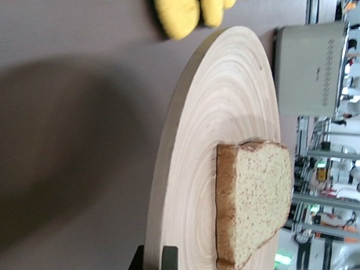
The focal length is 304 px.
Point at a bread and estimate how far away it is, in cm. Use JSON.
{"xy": [258, 205], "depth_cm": 28.5}
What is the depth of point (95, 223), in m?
0.271
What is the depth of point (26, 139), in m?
0.201
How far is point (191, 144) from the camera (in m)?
0.207
